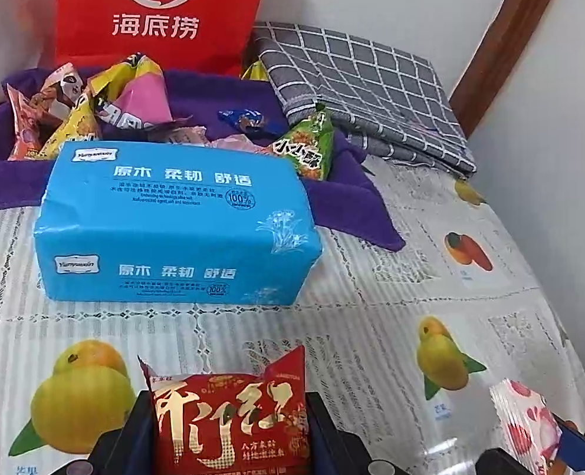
deeper of pixel (12,141) and pixel (316,406) = pixel (12,141)
deeper of the red packet located at (229,442) and pixel (84,396) = pixel (84,396)
deeper of pixel (253,8) and pixel (274,437) = pixel (253,8)
deeper of pixel (221,326) and pixel (528,299) = pixel (528,299)
